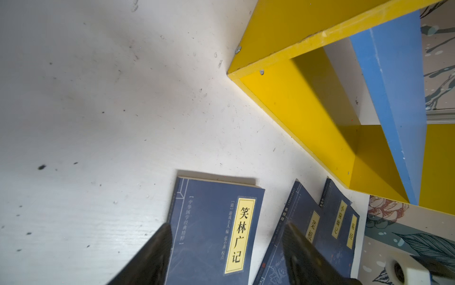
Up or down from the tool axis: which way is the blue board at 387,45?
up
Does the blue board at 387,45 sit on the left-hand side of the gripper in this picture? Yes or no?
No
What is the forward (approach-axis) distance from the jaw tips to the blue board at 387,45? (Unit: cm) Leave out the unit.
7.7
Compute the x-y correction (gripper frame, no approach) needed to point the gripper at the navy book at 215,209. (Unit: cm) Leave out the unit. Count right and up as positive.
(-1.2, -7.1)
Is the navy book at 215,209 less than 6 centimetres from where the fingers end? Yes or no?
No
